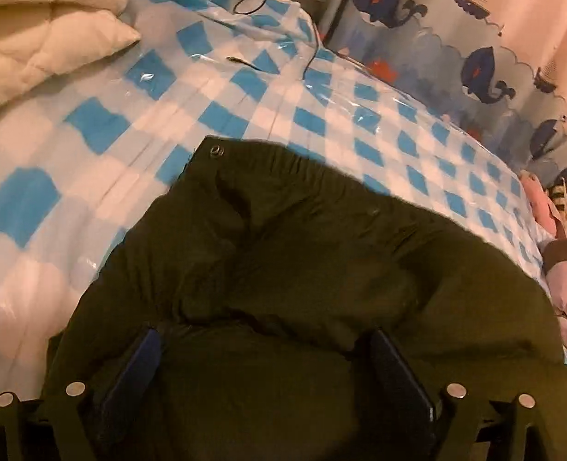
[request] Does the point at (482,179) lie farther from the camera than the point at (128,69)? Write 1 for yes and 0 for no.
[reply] 1
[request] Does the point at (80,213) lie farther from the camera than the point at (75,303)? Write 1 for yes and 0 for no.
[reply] 1
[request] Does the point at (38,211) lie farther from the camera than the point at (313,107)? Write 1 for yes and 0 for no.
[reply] 0
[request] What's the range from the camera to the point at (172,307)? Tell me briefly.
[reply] 5.0 inches, roughly.
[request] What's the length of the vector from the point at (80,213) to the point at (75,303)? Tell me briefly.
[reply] 2.7 inches or so.
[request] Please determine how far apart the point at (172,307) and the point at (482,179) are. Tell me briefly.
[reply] approx 30.7 inches
